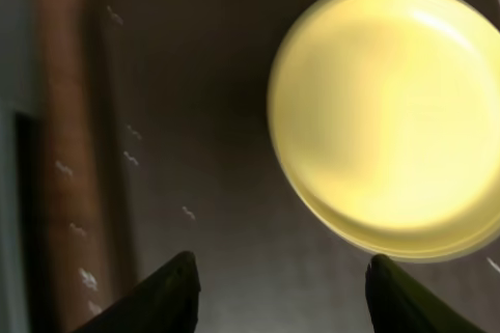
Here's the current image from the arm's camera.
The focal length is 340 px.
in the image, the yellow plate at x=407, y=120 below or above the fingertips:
Above.
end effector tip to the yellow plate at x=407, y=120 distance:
18.0 cm.
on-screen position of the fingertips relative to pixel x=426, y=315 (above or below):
Above.
